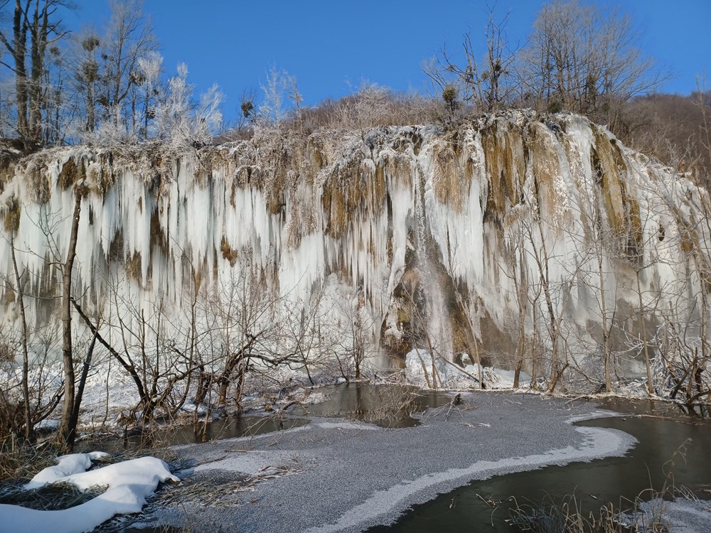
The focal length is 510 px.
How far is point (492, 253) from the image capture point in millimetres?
12250

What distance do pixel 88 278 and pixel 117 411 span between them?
780 cm

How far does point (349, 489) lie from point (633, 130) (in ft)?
56.3

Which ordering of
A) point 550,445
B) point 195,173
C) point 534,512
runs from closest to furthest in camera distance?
point 534,512
point 550,445
point 195,173

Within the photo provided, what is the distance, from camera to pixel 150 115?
64.7 feet

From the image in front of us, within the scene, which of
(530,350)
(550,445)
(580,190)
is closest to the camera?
(550,445)

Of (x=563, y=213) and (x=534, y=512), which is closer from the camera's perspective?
(x=534, y=512)

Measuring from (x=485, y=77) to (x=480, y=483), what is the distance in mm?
14207

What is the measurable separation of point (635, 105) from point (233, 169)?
47.5 ft

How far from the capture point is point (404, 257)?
509 inches

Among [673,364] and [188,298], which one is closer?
[673,364]

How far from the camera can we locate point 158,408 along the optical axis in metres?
7.11

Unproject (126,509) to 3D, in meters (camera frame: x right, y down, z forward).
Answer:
(-1.66, 1.76, 3.73)

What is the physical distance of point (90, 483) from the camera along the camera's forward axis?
409cm

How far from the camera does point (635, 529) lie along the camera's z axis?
3.34 m

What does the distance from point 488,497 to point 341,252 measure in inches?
395

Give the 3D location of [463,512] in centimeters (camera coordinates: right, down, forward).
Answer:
(80, 183, 382)

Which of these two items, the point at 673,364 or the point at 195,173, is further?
the point at 195,173

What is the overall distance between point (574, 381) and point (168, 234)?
10.9 meters

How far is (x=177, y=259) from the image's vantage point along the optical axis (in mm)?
14086

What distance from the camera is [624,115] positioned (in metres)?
17.4

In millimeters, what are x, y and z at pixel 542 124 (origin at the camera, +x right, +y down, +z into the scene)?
(4665, -3532, 12797)

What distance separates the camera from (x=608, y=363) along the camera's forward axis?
8461 mm
